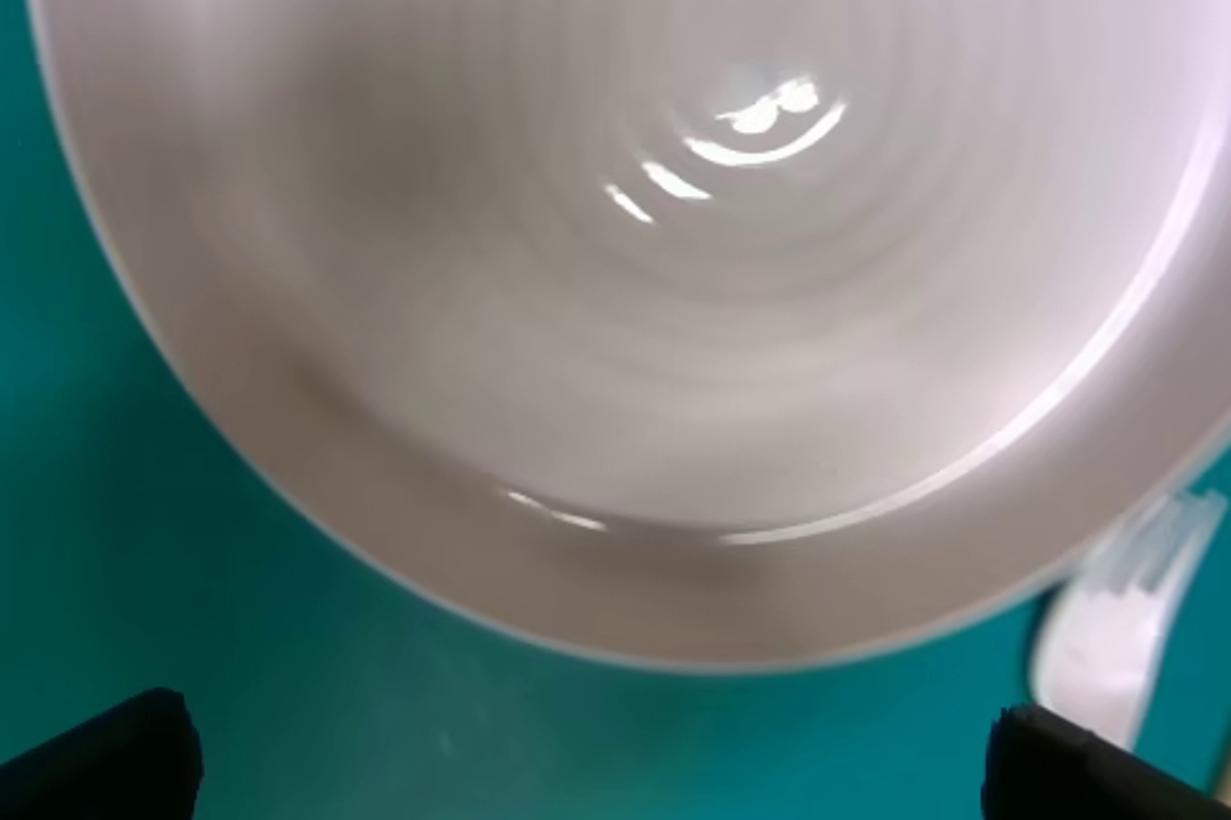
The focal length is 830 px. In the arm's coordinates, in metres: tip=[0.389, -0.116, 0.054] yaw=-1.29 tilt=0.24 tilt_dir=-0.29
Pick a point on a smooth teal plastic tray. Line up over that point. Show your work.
Smooth teal plastic tray: pixel (44, 558)
Where the gripper would land: (558, 599)
Error right in the picture ≈ -0.085 m
Error up in the picture ≈ 0.003 m
Picture right, in the arm's axes = (cos(yaw), sin(yaw)) = (cos(-1.29), sin(-1.29)) = (0.277, -0.961)
Picture up, in the arm's axes = (-sin(yaw), cos(yaw)) = (0.961, 0.277)
Move = error right * picture right + error up * picture up = -0.085 * (0.277, -0.961) + 0.003 * (0.961, 0.277) = (-0.021, 0.083) m
Goal = tip + move = (0.389, -0.116) + (-0.021, 0.083) = (0.368, -0.033) m
Distance to move = sqrt((-0.021)^2 + 0.083^2) = 0.086 m
Lined up before the move (within 0.02 m)? 0.086 >= 0.02, so no
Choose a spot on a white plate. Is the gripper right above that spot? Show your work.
White plate: pixel (713, 300)
Where the gripper would land: (558, 599)
Error right in the picture ≈ 0.027 m
Error up in the picture ≈ 0.045 m
Picture right, in the arm's axes = (cos(yaw), sin(yaw)) = (cos(-1.29), sin(-1.29)) = (0.277, -0.961)
Picture up, in the arm's axes = (-sin(yaw), cos(yaw)) = (0.961, 0.277)
Move = error right * picture right + error up * picture up = 0.027 * (0.277, -0.961) + 0.045 * (0.961, 0.277) = (0.051, -0.013) m
Goal = tip + move = (0.389, -0.116) + (0.051, -0.013) = (0.440, -0.129) m
Distance to move = sqrt(0.051^2 + (-0.013)^2) = 0.053 m
Lined up (within 0.02 m)? 0.053 >= 0.02, so no
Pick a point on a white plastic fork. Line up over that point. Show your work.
White plastic fork: pixel (1099, 642)
Where the gripper would land: (558, 599)
Error right in the picture ≈ 0.105 m
Error up in the picture ≈ -0.019 m
Picture right, in the arm's axes = (cos(yaw), sin(yaw)) = (cos(-1.29), sin(-1.29)) = (0.277, -0.961)
Picture up, in the arm's axes = (-sin(yaw), cos(yaw)) = (0.961, 0.277)
Move = error right * picture right + error up * picture up = 0.105 * (0.277, -0.961) + (-0.019) * (0.961, 0.277) = (0.011, -0.106) m
Goal = tip + move = (0.389, -0.116) + (0.011, -0.106) = (0.400, -0.222) m
Distance to move = sqrt(0.011^2 + (-0.106)^2) = 0.107 m
Lined up before the move (within 0.02 m)? 0.107 >= 0.02, so no
